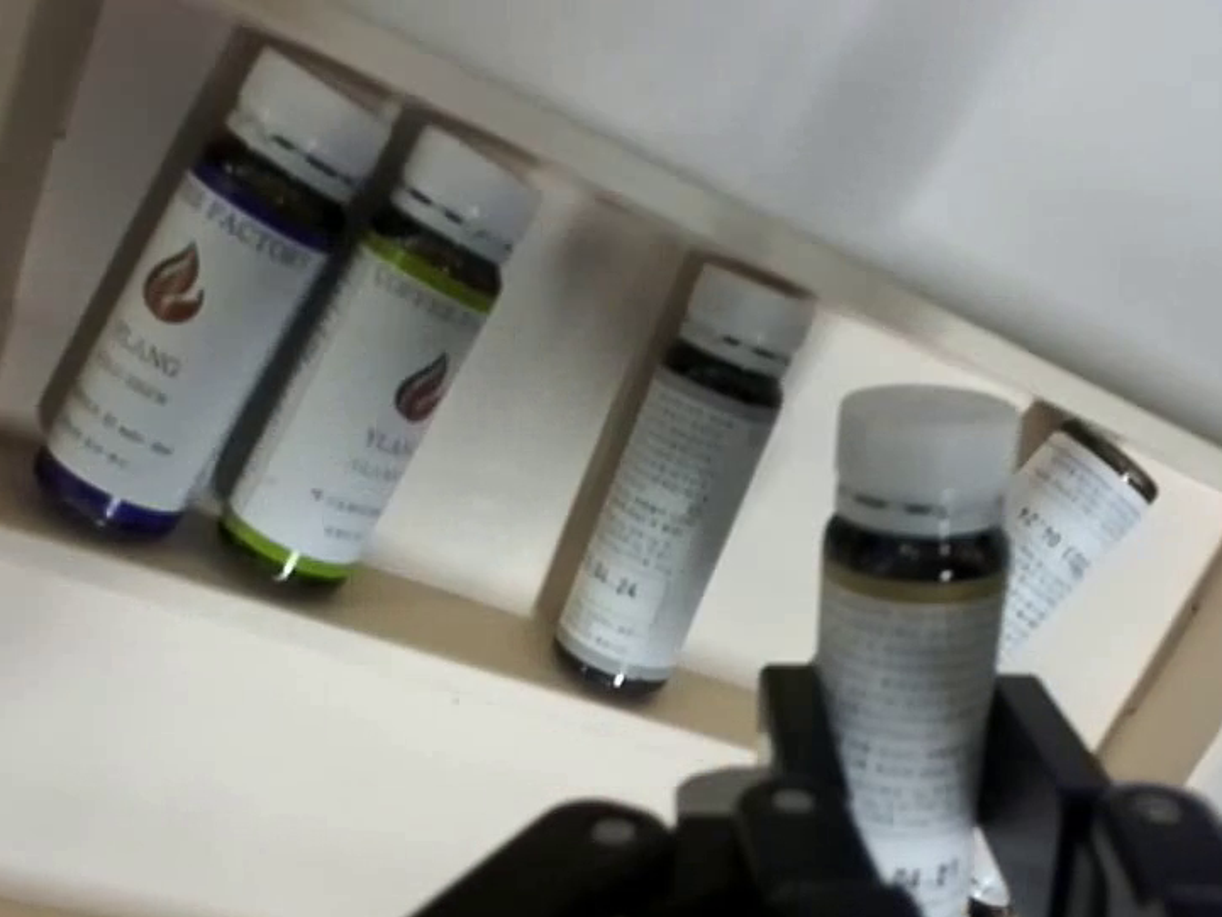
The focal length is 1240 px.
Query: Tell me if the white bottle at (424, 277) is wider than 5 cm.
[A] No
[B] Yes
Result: [A] No
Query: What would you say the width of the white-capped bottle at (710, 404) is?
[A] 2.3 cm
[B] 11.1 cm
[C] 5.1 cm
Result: [A] 2.3 cm
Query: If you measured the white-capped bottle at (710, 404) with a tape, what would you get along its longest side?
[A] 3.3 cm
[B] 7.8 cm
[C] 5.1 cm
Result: [B] 7.8 cm
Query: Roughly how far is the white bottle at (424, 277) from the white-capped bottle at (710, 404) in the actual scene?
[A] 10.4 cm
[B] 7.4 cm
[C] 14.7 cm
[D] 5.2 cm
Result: [D] 5.2 cm
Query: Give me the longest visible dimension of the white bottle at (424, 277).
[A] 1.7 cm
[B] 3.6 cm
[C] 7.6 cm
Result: [C] 7.6 cm
